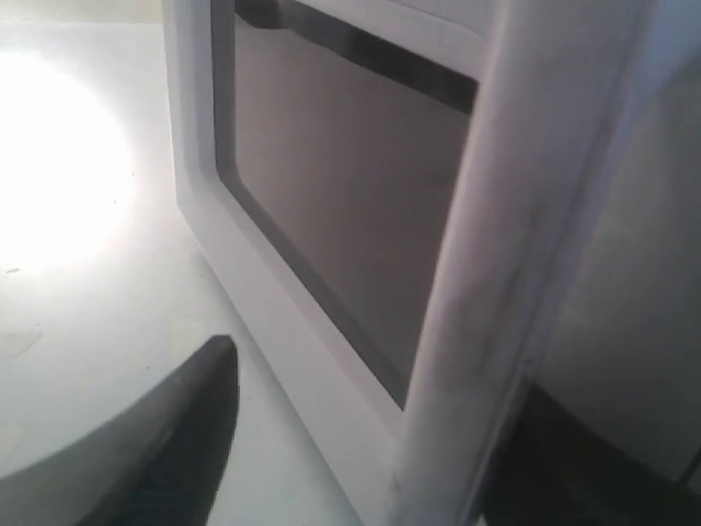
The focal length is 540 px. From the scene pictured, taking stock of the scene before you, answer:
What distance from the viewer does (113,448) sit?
78 mm

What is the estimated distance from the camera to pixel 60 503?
0.067 m

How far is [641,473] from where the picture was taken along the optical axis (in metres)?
0.073

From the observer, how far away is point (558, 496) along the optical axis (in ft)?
0.291

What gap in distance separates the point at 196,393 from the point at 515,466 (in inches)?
2.47

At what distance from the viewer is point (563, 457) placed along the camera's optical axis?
8.8 centimetres

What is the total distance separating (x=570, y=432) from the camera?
89 millimetres

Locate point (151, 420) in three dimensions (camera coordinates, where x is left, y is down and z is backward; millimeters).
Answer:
(34, 31, -94)

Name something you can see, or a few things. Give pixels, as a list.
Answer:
- dark window (351,186)
- vertical bar handle (515,219)

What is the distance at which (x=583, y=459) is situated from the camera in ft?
0.272

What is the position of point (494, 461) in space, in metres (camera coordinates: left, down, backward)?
(-0.027, 0.041, -0.101)

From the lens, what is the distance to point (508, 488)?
102 millimetres
